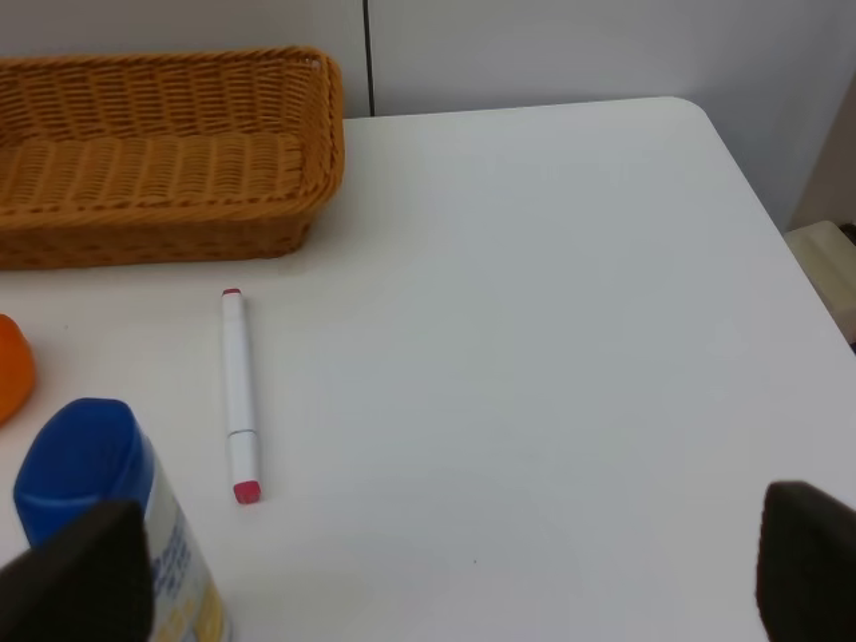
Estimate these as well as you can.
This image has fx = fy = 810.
- In pixel coordinates with the origin at the top-left and y increasing downward, which has the smaller y value: the bottle at [90, 455] or the orange at [16, 357]?
[a] the orange
[b] the bottle
- a
- To tap the orange at [16, 357] on the edge farthest from the gripper, which edge should the gripper aim for, left or right as seen by the camera?
[a] right
[b] left
- b
